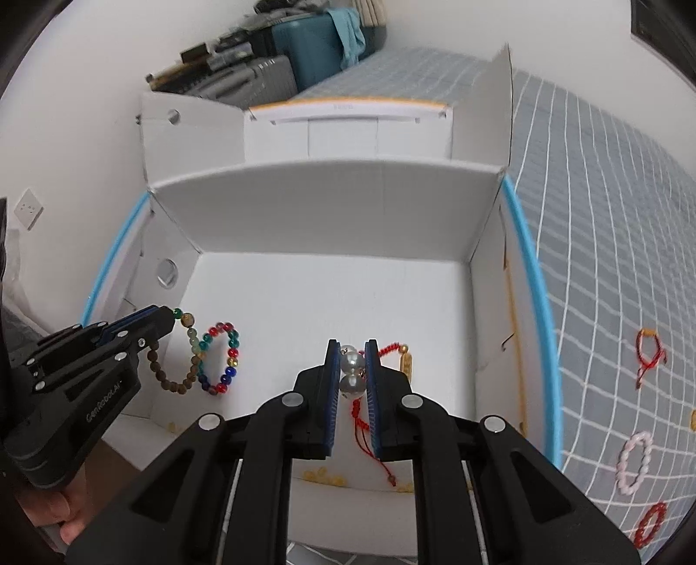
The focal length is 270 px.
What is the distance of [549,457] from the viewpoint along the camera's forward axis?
3.01 inches

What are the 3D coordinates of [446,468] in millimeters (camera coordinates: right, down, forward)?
(21, 42, 48)

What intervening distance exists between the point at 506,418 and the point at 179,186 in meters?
0.322

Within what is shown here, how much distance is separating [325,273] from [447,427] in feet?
0.728

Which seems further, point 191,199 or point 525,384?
point 191,199

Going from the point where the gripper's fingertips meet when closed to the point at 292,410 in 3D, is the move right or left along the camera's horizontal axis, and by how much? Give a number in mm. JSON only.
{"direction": "left", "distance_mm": 19}

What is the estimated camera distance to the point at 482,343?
20.2 centimetres

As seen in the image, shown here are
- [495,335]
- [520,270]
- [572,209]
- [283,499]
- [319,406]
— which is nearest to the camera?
[283,499]

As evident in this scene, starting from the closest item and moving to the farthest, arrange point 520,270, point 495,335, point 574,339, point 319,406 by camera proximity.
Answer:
1. point 319,406
2. point 520,270
3. point 495,335
4. point 574,339

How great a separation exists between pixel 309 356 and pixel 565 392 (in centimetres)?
24.6

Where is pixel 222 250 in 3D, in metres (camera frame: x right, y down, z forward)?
(-0.162, -0.040, 0.297)

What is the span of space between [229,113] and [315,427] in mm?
440

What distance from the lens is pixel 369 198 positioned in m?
0.207

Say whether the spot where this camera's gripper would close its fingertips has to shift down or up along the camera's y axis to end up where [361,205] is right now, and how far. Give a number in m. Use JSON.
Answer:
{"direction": "up", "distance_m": 0.101}

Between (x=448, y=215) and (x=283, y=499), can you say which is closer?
(x=283, y=499)

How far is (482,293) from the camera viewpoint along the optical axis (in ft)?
0.701

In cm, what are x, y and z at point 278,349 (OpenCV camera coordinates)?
(-7.0, 6.1, 23.6)

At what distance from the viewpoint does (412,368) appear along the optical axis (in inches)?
8.49

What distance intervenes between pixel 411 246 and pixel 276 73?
2.316 ft

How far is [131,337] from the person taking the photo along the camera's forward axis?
105mm

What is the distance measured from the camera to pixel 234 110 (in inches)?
13.11

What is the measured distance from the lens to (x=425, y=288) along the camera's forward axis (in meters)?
0.252

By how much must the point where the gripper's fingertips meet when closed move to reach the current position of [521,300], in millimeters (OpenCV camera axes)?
(96, -27, 5)

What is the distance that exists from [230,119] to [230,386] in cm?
38.1

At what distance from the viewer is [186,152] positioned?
0.252 m

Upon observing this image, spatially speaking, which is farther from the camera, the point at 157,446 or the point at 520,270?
the point at 157,446

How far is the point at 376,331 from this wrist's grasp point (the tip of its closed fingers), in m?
0.109
